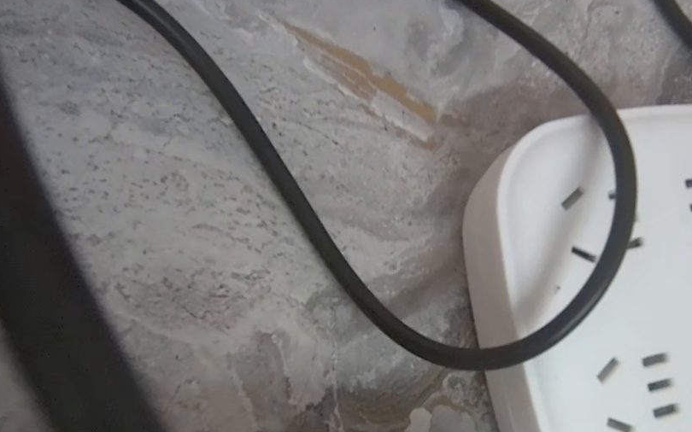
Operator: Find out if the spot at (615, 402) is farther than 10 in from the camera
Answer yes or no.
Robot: No
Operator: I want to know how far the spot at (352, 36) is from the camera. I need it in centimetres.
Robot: Around 17.6 cm
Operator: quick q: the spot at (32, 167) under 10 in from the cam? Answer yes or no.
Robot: Yes
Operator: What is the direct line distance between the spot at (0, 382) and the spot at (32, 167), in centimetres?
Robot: Around 5.2 cm
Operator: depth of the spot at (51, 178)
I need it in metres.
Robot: Around 0.156 m
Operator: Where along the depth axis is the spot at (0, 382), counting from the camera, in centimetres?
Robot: Around 14.4 cm
